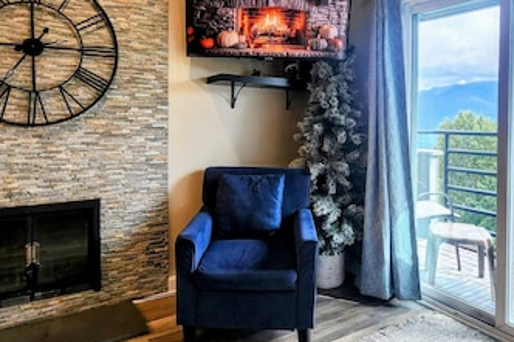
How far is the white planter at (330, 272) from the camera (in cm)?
285.0
